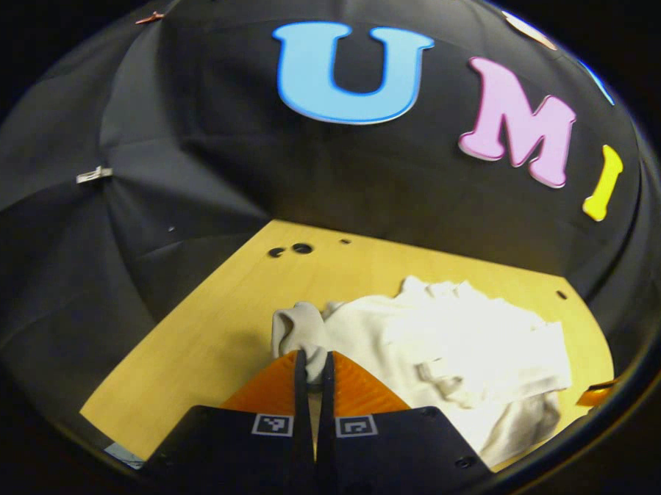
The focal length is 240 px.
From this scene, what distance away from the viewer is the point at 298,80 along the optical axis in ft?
1.190

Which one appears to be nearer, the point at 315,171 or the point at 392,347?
the point at 392,347

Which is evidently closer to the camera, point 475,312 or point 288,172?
point 475,312

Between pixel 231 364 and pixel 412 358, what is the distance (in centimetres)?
25.5

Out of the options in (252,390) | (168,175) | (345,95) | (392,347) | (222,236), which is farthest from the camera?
(222,236)

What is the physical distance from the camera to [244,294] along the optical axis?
404 mm

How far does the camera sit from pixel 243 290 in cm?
41.2

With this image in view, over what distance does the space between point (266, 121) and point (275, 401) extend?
1.831 ft

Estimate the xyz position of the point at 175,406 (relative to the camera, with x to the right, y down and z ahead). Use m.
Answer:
(-0.191, 0.228, 0.178)

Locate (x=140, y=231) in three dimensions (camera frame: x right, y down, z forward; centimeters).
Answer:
(-50.4, -5.1, 47.4)

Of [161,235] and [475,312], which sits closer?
[475,312]

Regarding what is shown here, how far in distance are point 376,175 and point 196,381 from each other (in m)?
0.552

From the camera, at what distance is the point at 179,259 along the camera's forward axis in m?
0.575

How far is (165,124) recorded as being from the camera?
1.379 feet

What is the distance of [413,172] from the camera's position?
18.73 inches

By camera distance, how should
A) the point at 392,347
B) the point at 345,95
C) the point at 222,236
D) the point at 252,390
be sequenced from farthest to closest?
the point at 222,236, the point at 345,95, the point at 392,347, the point at 252,390

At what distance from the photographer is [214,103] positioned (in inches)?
16.38

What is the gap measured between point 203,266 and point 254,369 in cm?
47.3

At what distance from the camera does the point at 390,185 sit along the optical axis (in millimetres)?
513

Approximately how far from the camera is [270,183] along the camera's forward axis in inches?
22.31

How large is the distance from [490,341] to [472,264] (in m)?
0.323

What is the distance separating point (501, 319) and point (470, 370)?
176mm

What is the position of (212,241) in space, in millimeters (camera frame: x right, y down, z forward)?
(-341, -19, 623)
